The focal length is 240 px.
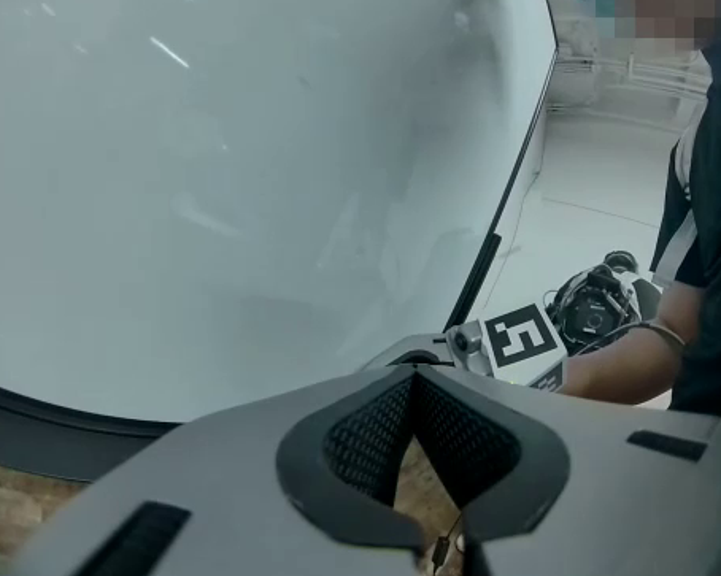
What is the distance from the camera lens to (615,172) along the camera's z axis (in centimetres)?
111.6

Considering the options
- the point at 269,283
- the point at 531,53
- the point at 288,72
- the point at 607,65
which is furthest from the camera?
the point at 607,65

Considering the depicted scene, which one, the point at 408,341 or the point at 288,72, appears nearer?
the point at 288,72

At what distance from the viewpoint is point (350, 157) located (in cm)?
16.4

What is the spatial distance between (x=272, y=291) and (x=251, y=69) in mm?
143

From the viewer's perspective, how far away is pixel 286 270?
0.175 metres

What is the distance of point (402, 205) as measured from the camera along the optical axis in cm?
21.7

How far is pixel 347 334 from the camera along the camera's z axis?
242 millimetres

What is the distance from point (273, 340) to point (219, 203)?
109 millimetres

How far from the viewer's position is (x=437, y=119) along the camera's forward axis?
0.194 metres

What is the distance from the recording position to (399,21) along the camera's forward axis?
122 millimetres

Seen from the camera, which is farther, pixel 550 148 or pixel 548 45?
pixel 550 148

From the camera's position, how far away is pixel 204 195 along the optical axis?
122 millimetres

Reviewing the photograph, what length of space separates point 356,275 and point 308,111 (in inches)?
5.41

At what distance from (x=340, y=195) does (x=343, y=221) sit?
0.021 meters

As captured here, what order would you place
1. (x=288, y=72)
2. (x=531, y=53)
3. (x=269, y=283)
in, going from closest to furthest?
(x=288, y=72)
(x=269, y=283)
(x=531, y=53)

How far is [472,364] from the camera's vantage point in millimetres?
192

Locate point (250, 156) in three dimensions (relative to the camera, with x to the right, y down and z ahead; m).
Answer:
(-0.068, -0.074, 0.126)

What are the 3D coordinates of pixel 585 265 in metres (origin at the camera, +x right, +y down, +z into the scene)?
(1.628, -0.098, 1.282)

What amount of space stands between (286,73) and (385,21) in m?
0.099

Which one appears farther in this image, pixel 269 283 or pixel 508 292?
pixel 508 292

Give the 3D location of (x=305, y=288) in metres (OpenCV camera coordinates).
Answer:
(-0.043, 0.000, 0.191)

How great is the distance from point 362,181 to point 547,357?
20.1 cm
